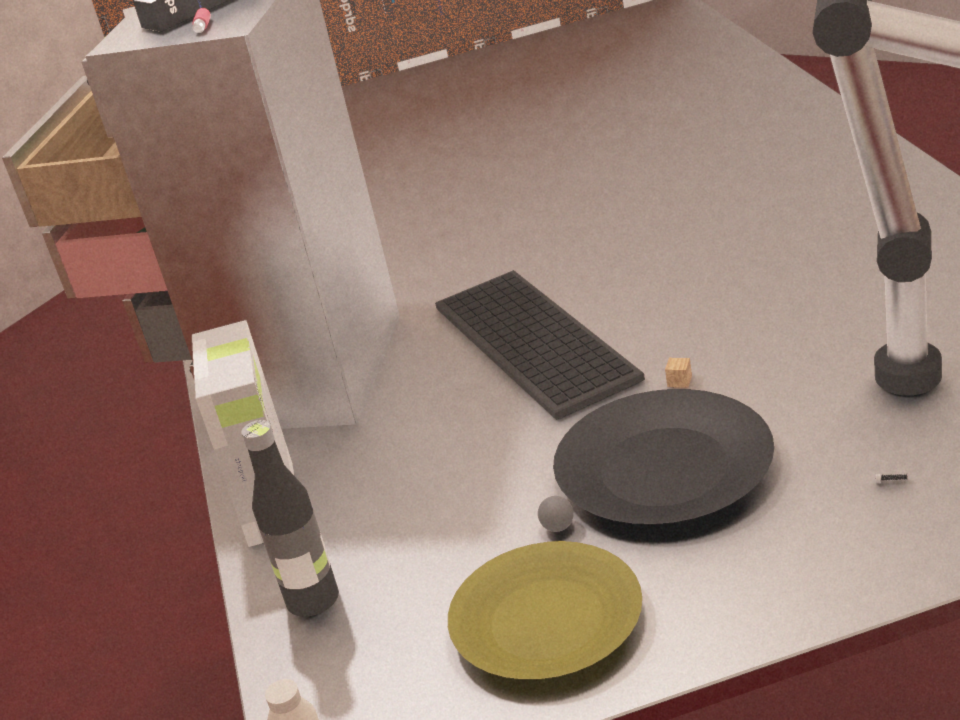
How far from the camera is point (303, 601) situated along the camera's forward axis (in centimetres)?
152.1

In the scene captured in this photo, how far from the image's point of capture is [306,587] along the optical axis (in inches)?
59.49

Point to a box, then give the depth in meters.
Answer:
[232, 407], 1.555 meters

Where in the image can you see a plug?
(201,20)

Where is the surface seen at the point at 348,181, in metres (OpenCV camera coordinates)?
(-0.172, -0.234, 1.856)

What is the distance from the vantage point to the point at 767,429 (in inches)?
63.72

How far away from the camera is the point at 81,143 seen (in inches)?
72.66

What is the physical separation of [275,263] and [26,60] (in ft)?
7.606

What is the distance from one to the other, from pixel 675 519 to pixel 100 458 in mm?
1981

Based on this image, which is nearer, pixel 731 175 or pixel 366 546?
pixel 366 546

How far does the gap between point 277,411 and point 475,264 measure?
443 mm

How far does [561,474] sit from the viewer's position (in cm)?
162.4

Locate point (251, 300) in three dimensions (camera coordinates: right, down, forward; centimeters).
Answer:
(-28.2, -7.3, 174.5)

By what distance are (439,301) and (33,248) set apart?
2.161 metres

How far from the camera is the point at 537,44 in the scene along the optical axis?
2864 mm

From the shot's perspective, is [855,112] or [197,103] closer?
[855,112]

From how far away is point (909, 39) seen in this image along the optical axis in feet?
4.705

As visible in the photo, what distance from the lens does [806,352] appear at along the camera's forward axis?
5.821 ft

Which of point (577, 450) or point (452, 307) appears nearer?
point (577, 450)
